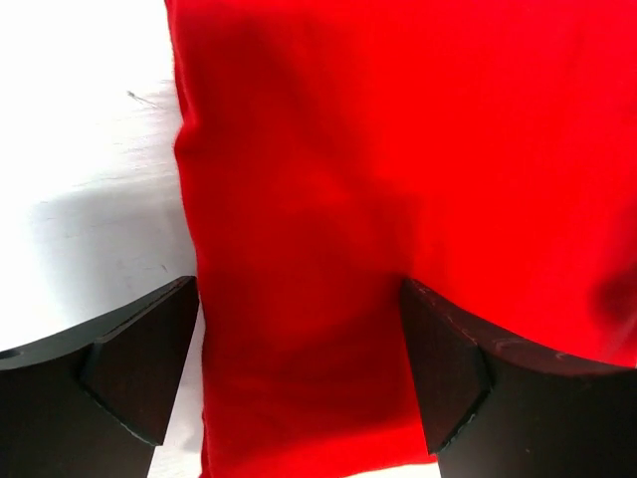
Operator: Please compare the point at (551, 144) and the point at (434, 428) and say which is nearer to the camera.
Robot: the point at (434, 428)
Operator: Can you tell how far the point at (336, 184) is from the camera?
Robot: 13.6cm
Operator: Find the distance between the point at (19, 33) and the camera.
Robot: 11.3cm
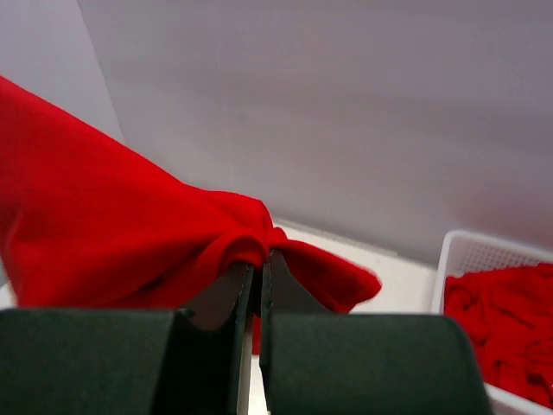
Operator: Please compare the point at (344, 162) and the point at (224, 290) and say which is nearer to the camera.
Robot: the point at (224, 290)
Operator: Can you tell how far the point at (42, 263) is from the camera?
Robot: 13.6cm
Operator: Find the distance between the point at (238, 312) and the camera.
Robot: 7.5cm
